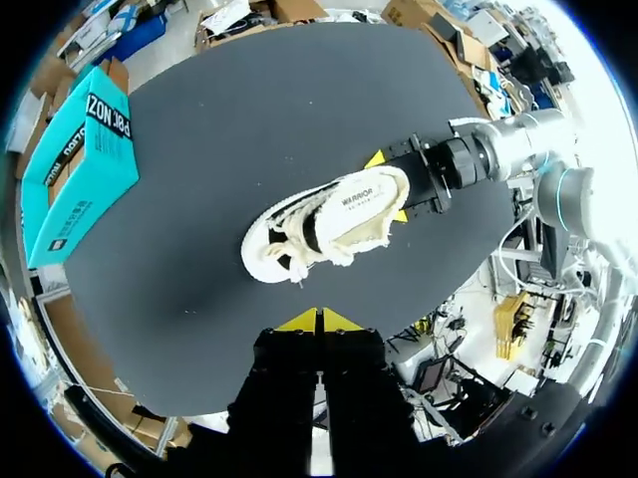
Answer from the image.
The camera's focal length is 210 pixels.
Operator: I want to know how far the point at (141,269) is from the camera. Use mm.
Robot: 261
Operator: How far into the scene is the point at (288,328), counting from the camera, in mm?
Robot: 92
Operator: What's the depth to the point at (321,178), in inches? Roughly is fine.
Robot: 13
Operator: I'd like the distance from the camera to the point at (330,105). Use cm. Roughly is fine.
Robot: 32
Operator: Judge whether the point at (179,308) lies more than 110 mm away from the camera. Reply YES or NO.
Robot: YES
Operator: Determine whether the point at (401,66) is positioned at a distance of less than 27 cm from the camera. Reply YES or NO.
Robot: NO
